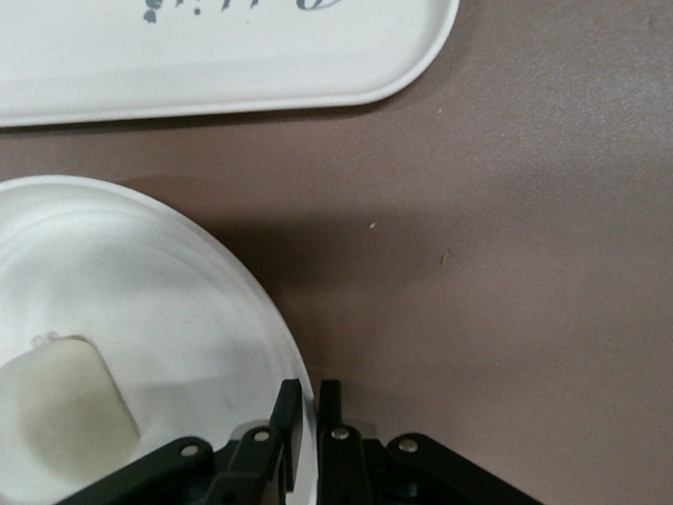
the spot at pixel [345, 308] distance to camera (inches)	6.3
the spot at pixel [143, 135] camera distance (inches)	6.4
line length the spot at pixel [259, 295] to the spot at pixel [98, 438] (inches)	3.7
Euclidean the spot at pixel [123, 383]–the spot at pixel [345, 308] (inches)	4.2
